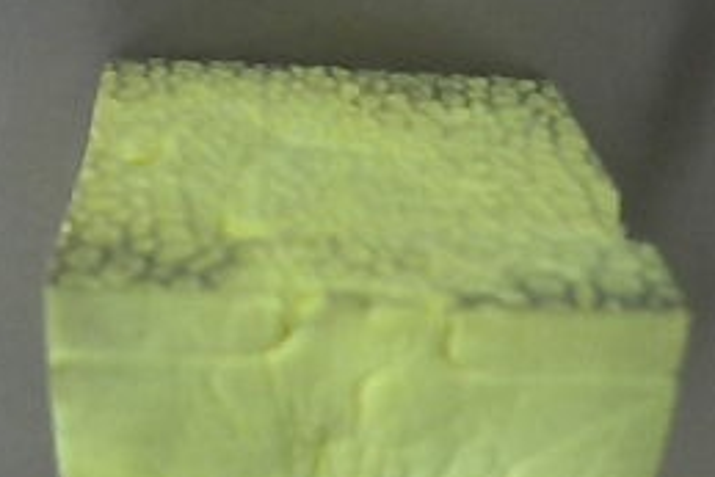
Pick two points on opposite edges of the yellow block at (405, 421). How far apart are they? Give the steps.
Actual size ~ 5.8 cm
Opposite edges: (53, 421), (672, 421)
Size in the image = 672 - 53 = 619 px
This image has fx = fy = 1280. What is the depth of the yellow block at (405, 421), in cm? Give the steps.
Depth = focal length * actual size / size in the image = 1280 * 5.8 / 619 = 12.0 cm
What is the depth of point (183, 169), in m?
0.139
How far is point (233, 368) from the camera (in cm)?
11.7
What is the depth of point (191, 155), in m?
0.142
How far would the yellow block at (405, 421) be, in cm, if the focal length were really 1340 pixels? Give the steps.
Depth = focal length * actual size / size in the image = 1340 * 5.8 / 619 = 12.6 cm
